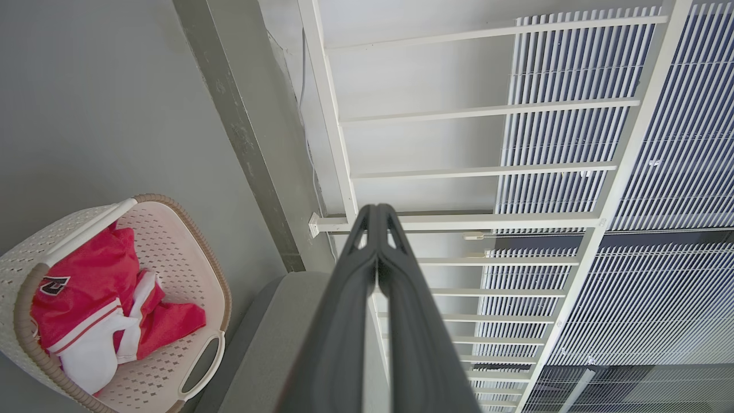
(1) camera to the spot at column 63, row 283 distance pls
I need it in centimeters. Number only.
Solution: 29.8
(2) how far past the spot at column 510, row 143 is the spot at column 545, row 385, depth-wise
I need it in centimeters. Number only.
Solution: 78.7
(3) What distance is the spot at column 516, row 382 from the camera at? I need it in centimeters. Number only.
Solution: 145.0
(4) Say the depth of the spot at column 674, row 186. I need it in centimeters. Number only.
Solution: 88.8
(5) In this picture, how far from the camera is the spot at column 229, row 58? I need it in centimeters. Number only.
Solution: 61.6
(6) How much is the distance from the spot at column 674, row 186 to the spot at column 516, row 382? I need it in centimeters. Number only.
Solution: 119.2
